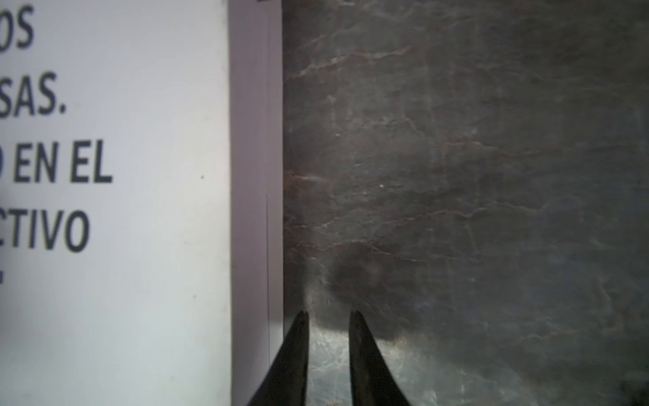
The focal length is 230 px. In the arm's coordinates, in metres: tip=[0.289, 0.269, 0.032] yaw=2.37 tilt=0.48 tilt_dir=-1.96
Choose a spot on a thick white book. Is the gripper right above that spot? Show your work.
Thick white book: at (140, 88)
Where the gripper would land: (333, 301)
Offset right in the picture ≈ -0.060 m
Offset up in the picture ≈ 0.086 m
Picture right, in the arm's axes = (cos(yaw), sin(yaw)) = (cos(2.37), sin(2.37)) = (-0.717, 0.697)
Picture up, in the arm's axes = (-sin(yaw), cos(yaw)) = (-0.697, -0.717)
Move = offset right × picture right + offset up × picture up = -0.060 × (-0.717, 0.697) + 0.086 × (-0.697, -0.717) = (-0.017, -0.103) m
New position = tip + move = (0.289, 0.269) + (-0.017, -0.103) = (0.272, 0.166) m
Length of the move = √((-0.017)² + (-0.103)²) = 0.104 m
Lined up (within 0.02 m)? 0.104 ≥ 0.02, so no
